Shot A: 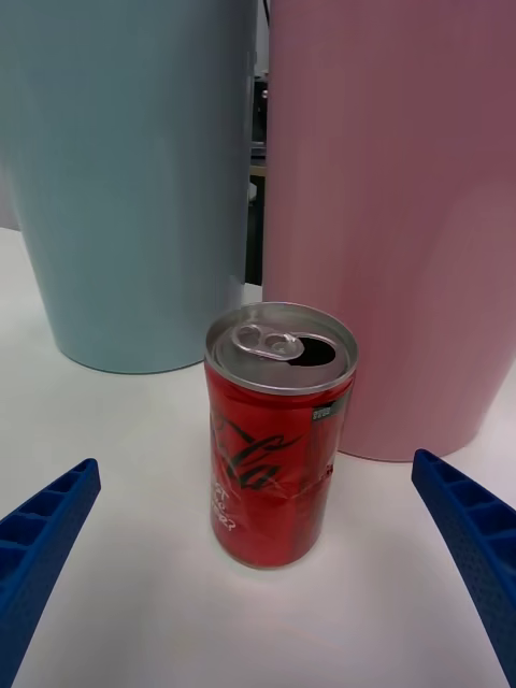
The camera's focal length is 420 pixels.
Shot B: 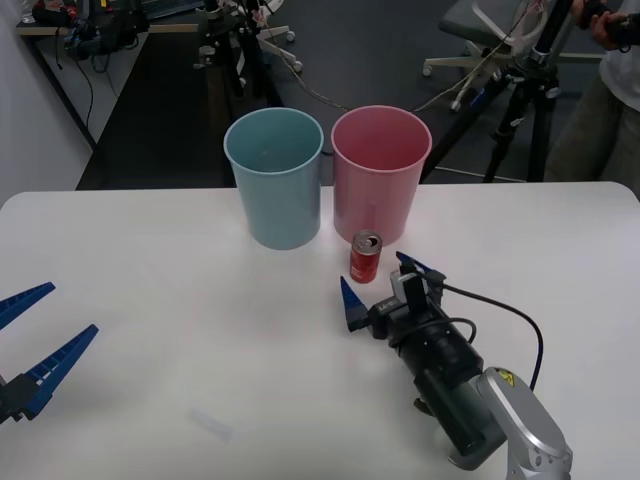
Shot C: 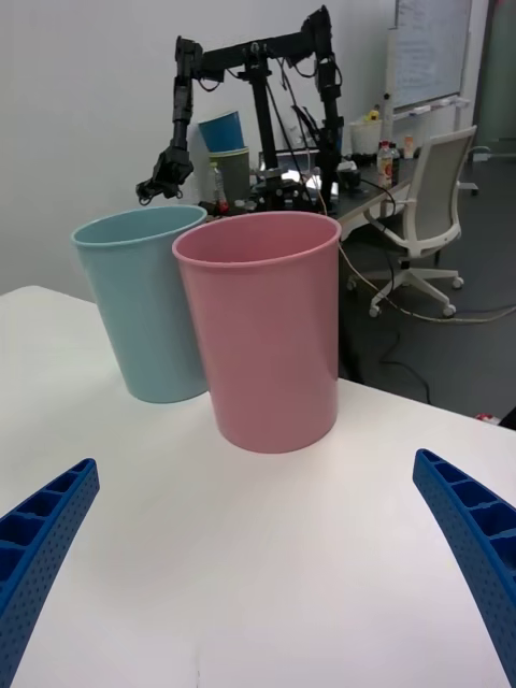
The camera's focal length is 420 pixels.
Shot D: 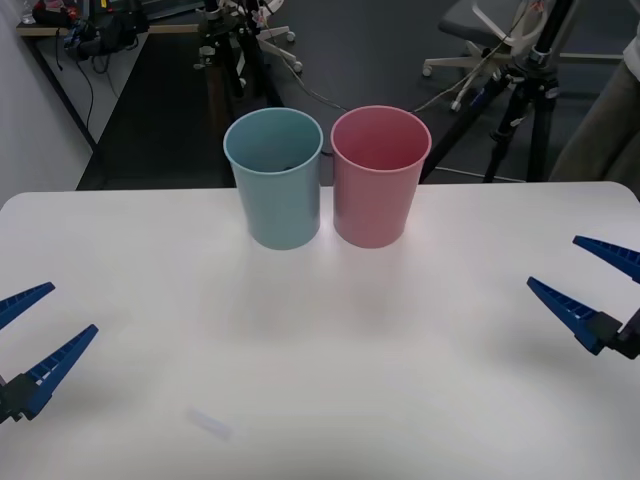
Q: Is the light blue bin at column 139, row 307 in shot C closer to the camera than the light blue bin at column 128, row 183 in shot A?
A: No
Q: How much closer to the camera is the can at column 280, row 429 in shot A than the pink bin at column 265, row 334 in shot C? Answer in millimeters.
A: 250 mm
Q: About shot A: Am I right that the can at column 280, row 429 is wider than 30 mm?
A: Yes
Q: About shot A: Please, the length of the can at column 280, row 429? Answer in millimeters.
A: 109 mm
